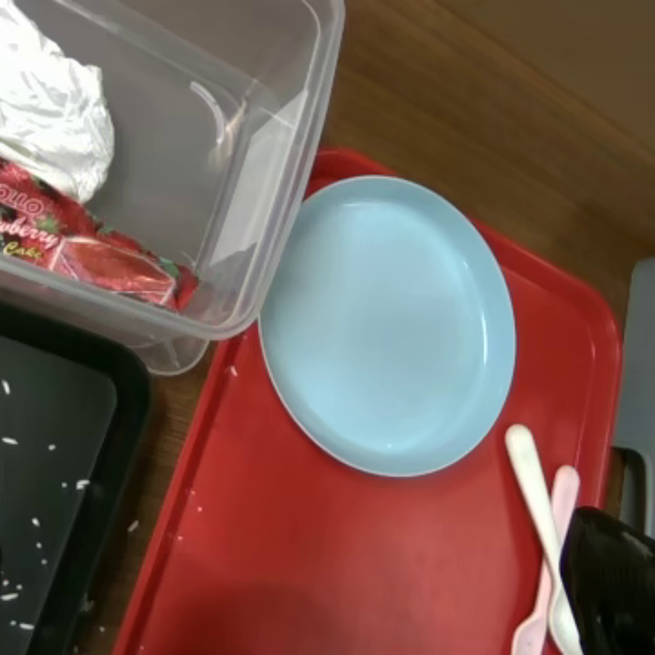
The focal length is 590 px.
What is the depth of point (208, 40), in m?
0.340
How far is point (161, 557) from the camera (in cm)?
30.4
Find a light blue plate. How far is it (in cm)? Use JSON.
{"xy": [386, 319], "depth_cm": 38.0}
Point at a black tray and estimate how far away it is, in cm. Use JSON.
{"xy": [75, 406], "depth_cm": 30.0}
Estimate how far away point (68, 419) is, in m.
0.297
